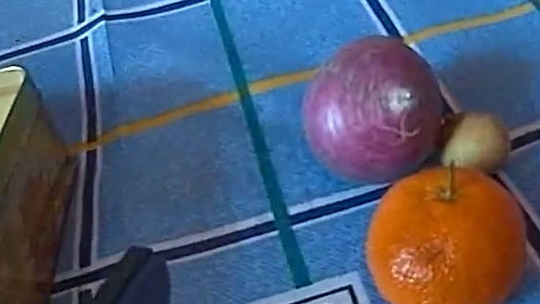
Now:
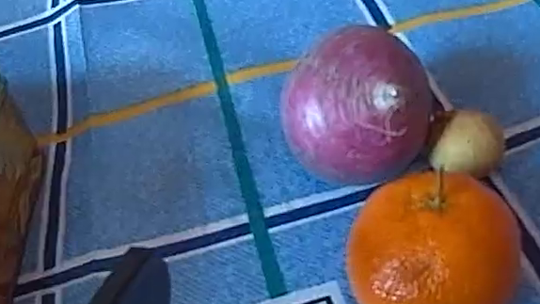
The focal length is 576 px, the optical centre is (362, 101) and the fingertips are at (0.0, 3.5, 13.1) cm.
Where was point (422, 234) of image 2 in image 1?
[436, 222]
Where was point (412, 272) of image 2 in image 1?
[427, 256]
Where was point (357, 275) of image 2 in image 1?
[376, 263]
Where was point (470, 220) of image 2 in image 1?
[480, 210]
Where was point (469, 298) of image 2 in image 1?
[480, 281]
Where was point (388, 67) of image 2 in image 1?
[401, 73]
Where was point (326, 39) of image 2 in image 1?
[343, 49]
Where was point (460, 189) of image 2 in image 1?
[470, 182]
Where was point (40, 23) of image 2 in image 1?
[68, 38]
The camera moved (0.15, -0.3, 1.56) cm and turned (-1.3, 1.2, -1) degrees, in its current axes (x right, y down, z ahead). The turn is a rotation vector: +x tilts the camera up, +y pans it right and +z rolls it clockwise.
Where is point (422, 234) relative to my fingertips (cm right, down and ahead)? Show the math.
Match in image 1: (436, 222)
Lens distortion: small
Corrected for the turn = (436, 222) rotated by (1.3, -1.2, 1) degrees = (421, 209)
Disparity in y = 209 - 234 = -25 px
Pixels from centre = 209 - 101 = 108 px
Depth = (focal length * move down - pixels from centre * move ahead) / disparity = (576 * (-0.3) - 108 * 1.56) / (-25) = (-172.8 - 168.48) / (-25) = -341.28 / (-25) = 13.7 cm
Right of the camera = (x - centre x) * depth / focal length = (422 - 362) * 13.7 / 576 = 1.4 cm
Down from the camera = (y - centre y) * depth / focal length = (234 - 101) * 13.7 / 576 = 3.2 cm
From the fingertips = (right, down, depth) - fingertips = (1.4, 3.2, 13.7) - (0.0, 3.5, 13.1) = (1.4, -0.3, 0.6) cm
Between the fingers? maybe
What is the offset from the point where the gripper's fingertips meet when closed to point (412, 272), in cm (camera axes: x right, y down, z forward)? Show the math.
Match in image 1: (427, 256)
Lens distortion: small
Corrected for the turn = (427, 256) rotated by (1.3, -1.2, 1) degrees = (412, 243)
Disparity in y = 243 - 272 = -29 px
Pixels from centre = 243 - 101 = 142 px
Depth = (focal length * move down - pixels from centre * move ahead) / disparity = (576 * (-0.3) - 142 * 1.56) / (-29) = (-172.8 - 221.52) / (-29) = -394.32 / (-29) = 13.6 cm
Right of the camera: about 1.2 cm
Down from the camera: about 4.2 cm
From the fingertips = (right, down, depth) - fingertips = (1.2, 4.2, 13.6) - (0.0, 3.5, 13.1) = (1.2, 0.7, 0.5) cm
Between the fingers? yes
